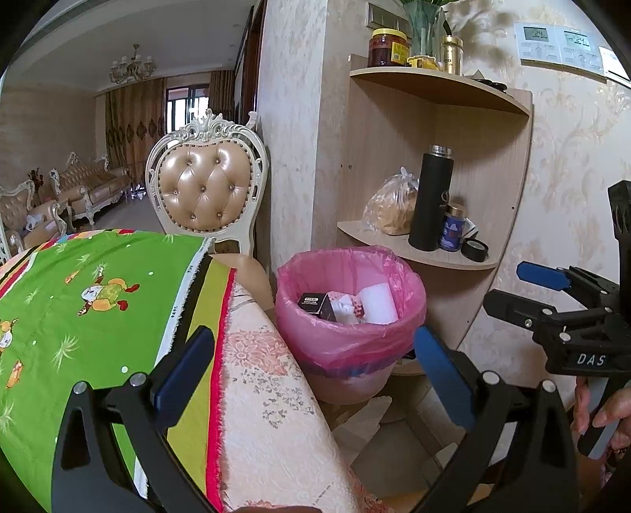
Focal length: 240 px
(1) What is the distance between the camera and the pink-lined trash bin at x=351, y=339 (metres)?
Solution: 0.28 metres
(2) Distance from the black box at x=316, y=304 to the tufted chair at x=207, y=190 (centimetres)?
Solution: 80 centimetres
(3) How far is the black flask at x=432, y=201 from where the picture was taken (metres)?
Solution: 0.42 metres
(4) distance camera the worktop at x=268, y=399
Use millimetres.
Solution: 209 millimetres
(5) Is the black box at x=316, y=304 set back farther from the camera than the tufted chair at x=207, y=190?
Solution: no
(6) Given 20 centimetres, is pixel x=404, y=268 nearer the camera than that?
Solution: no
